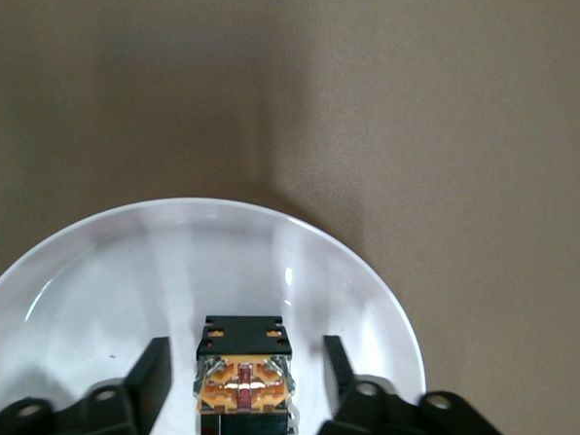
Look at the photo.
Comparing distances from the fingertips to the pink plate at pixel (73, 272) and to the orange switch at pixel (244, 370), the shorter one belongs to the orange switch.
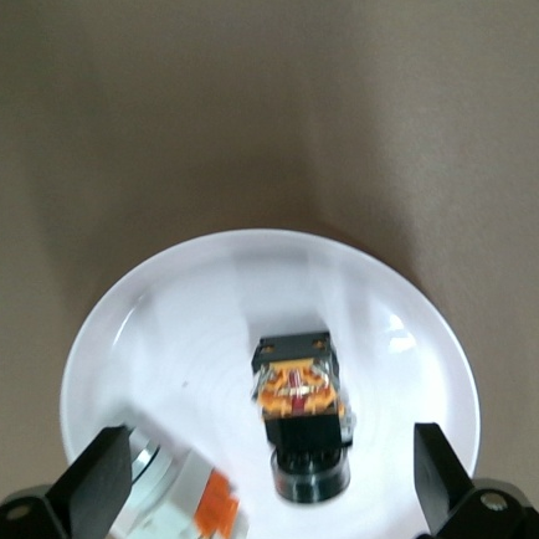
Comparing distances from the fingertips to the orange switch at pixel (301, 393) and to the pale pink plate at pixel (425, 355), the shorter one belongs to the orange switch.
